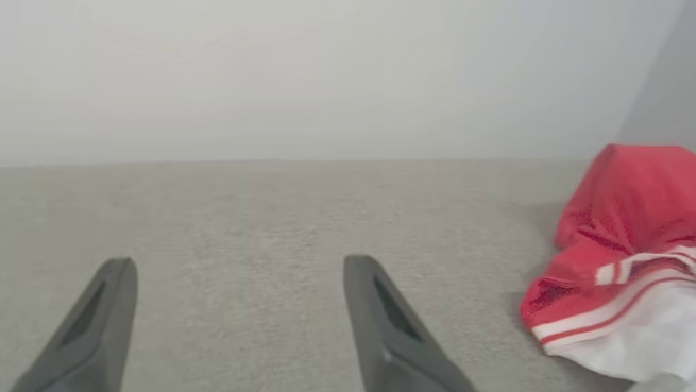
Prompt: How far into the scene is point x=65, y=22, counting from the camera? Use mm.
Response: 490 mm

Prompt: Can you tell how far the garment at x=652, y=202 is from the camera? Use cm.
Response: 35.9 cm

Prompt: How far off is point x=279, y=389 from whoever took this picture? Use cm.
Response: 25.6 cm

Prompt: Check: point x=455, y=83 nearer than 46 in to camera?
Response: yep

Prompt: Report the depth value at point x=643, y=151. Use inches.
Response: 14.8 in

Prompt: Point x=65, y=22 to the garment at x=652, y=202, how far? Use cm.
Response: 52.0 cm

